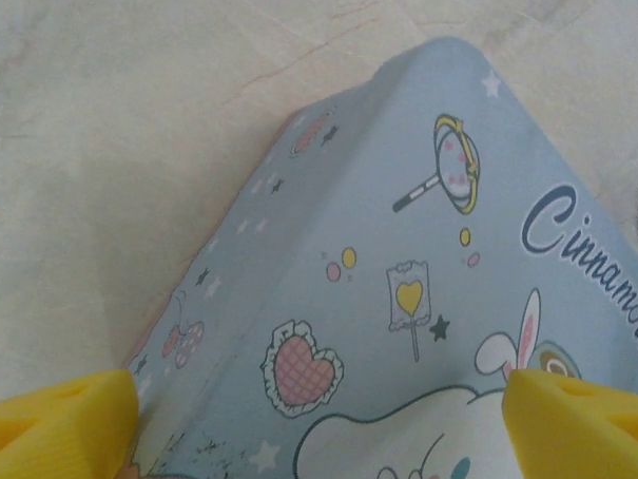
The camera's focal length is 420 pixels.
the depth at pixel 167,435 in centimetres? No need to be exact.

8 centimetres.

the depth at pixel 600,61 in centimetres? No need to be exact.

23 centimetres.

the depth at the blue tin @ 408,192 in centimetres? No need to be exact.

9 centimetres.

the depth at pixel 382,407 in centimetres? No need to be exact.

9 centimetres.

